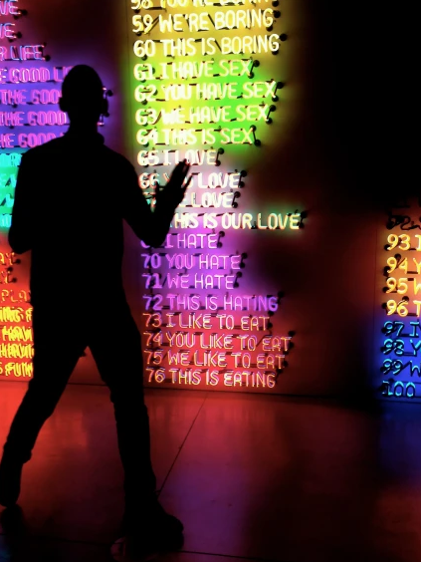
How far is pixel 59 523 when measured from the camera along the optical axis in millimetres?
2641

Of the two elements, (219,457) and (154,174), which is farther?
(154,174)

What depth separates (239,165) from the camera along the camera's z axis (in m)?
3.83

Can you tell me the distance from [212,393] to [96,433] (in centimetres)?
94

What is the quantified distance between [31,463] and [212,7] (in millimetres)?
3016

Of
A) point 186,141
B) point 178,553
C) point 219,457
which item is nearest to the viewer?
point 178,553

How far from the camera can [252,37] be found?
3653 mm

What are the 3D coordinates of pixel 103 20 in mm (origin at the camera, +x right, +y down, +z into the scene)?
(-729, -1766, 3844)

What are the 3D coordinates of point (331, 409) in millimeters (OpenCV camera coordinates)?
(831, 875, 3871)

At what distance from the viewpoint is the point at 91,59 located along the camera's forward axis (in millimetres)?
3908

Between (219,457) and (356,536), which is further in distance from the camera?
(219,457)

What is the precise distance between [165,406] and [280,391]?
83 centimetres

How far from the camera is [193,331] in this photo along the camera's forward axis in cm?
406

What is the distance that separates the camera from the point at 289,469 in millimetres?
3080

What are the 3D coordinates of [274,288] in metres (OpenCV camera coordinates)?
(0.45, 0.05, 3.96)

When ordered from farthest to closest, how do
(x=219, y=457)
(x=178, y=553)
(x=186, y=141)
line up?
1. (x=186, y=141)
2. (x=219, y=457)
3. (x=178, y=553)

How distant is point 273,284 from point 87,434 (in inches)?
62.5

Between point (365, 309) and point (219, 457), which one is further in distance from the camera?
point (365, 309)

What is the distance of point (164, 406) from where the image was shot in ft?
12.9

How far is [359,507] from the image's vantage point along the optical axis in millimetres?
2732

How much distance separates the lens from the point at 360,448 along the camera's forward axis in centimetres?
331

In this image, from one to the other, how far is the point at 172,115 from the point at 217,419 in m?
2.05

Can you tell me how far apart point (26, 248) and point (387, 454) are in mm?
2278
